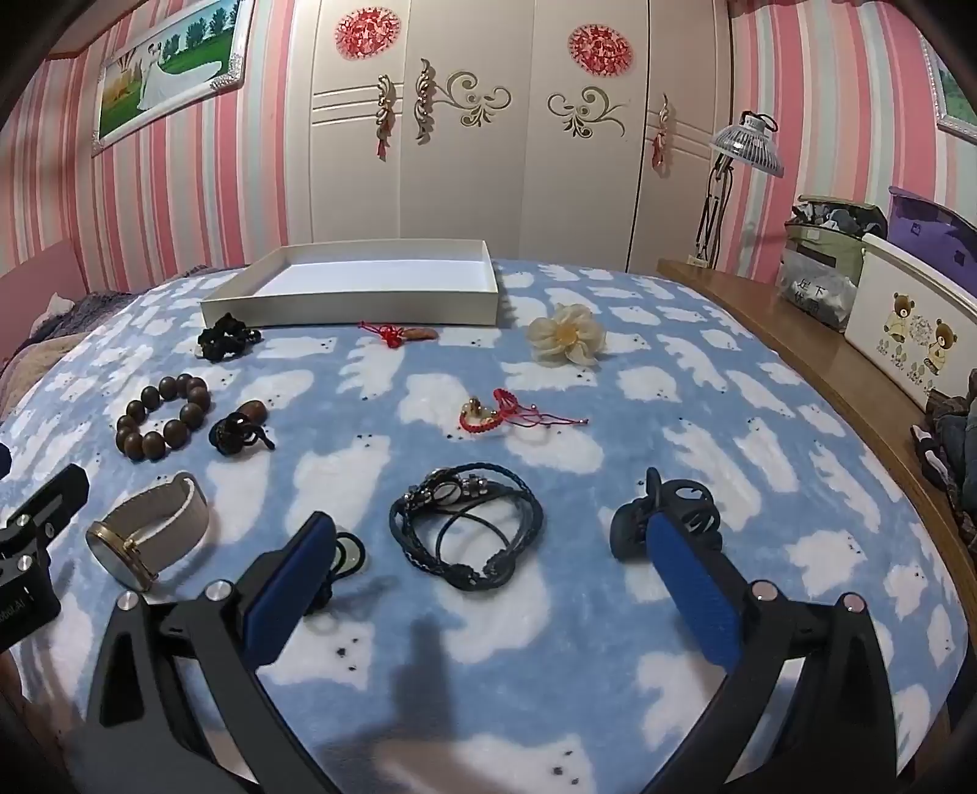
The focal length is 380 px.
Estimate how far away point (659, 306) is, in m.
0.444
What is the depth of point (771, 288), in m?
0.746
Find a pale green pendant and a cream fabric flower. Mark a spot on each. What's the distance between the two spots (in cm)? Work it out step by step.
Pale green pendant: pixel (347, 553), depth ≈ 15.3 cm
Cream fabric flower: pixel (564, 333), depth ≈ 30.9 cm
Gap across the image ≈ 18.1 cm
Depth gap = 30.9 − 15.3 = 15.6 cm
Distance = √(gap across the image² + depth gap²) = √(18.1² + 15.6²) = 23.9 cm
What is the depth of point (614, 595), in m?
0.145
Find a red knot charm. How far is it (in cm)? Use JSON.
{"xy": [397, 333], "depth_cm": 32.2}
